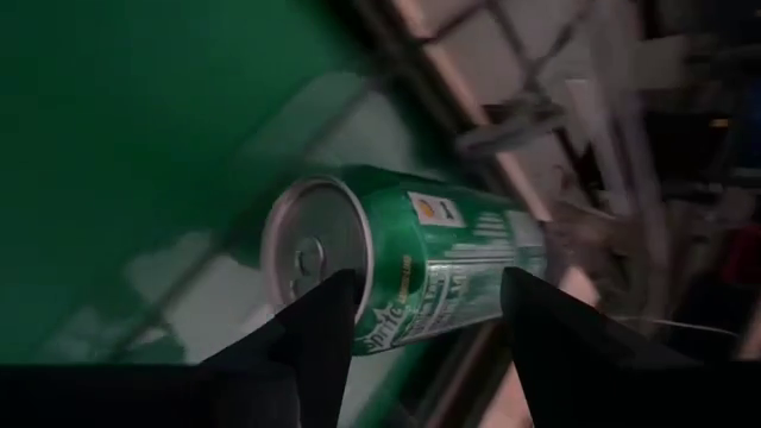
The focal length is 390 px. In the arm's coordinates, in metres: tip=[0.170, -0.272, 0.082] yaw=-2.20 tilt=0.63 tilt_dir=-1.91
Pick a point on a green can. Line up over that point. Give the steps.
Green can: pixel (415, 268)
Where the gripper would land: (403, 275)
Gap right in the picture ≈ 0.005 m
Gap up in the picture ≈ 0.001 m
Picture right, in the arm's axes = (cos(yaw), sin(yaw)) = (cos(-2.20), sin(-2.20)) = (-0.589, -0.808)
Picture up, in the arm's axes = (-sin(yaw), cos(yaw)) = (0.808, -0.589)
Move = gap right · picture right + gap up · picture up = 0.005 · (-0.589, -0.808) + 0.001 · (0.808, -0.589) = (-0.002, -0.005) m
New position = tip + move = (0.170, -0.272) + (-0.002, -0.005) = (0.168, -0.277) m
Distance to move = √((-0.002)² + (-0.005)²) = 0.005 m
Lined up already (within 0.02 m)? 0.005 < 0.02, so yes
